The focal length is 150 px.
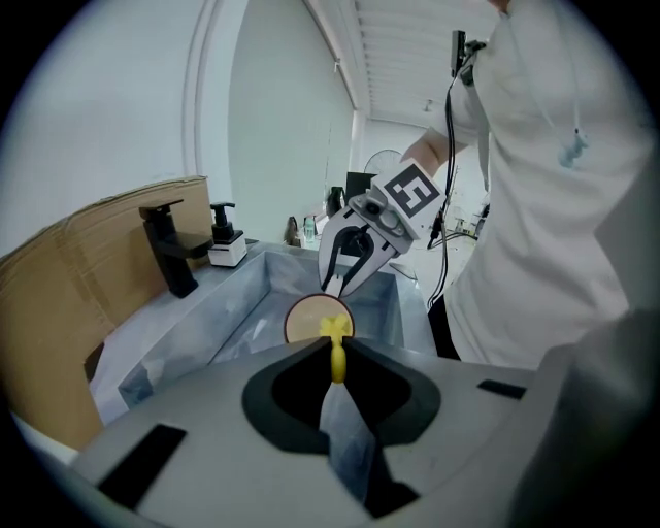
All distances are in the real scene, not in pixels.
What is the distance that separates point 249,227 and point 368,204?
82.9 centimetres

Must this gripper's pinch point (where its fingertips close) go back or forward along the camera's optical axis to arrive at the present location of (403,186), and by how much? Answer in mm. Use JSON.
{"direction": "forward", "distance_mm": 58}

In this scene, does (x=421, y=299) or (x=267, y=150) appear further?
(x=267, y=150)

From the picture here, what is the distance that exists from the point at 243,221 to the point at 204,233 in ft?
1.675

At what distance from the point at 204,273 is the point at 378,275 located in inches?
15.67

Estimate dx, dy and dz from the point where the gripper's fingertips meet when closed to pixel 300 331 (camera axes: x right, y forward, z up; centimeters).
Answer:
(-4.2, 5.1, -2.3)

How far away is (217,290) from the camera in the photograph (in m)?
0.261

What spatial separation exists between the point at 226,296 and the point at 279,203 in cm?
94.4

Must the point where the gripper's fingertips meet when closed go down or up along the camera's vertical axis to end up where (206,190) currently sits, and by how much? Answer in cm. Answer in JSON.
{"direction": "up", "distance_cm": 22.7}

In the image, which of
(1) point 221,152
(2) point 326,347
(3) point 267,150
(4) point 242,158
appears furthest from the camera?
(3) point 267,150

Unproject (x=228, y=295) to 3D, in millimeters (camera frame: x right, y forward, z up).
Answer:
(-219, 293, -71)

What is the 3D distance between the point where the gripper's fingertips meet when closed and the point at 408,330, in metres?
0.158

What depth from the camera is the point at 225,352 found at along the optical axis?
273 mm

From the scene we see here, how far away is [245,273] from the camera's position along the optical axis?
34.1 cm

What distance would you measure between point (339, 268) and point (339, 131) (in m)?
2.586

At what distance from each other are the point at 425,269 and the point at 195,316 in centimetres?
253.5

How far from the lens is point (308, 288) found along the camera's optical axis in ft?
1.398

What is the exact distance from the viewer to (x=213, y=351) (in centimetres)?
25.6

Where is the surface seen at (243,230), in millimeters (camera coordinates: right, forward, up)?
(-482, 782, 173)

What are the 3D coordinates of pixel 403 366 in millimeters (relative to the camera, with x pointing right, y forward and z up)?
(33, 60, -48)

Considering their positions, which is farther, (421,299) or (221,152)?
(221,152)

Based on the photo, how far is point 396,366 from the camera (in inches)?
2.40

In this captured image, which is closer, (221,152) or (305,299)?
(305,299)

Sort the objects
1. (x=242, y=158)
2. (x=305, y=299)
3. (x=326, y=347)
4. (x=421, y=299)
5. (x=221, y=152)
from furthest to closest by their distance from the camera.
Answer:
1. (x=242, y=158)
2. (x=221, y=152)
3. (x=421, y=299)
4. (x=305, y=299)
5. (x=326, y=347)

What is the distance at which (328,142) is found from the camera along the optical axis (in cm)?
168.3

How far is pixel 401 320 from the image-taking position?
9.04 inches

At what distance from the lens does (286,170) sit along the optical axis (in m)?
1.030
